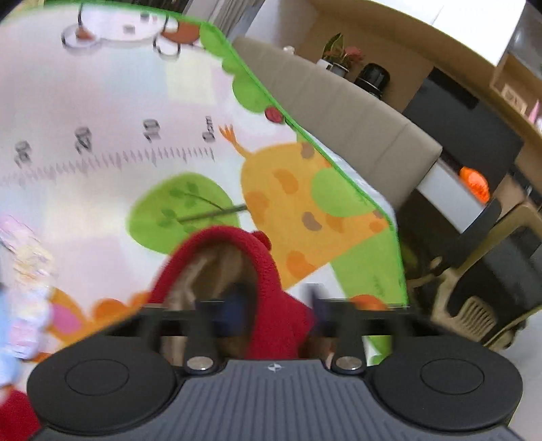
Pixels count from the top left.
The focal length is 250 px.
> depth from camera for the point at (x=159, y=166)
Around 31 centimeters.
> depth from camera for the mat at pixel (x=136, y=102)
Around 28 centimeters.
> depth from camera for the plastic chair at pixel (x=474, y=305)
Around 63 centimeters.
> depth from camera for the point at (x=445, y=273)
Around 64 centimeters.
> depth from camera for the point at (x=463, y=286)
Around 64 centimeters.
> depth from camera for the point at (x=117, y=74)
Around 25 centimeters.
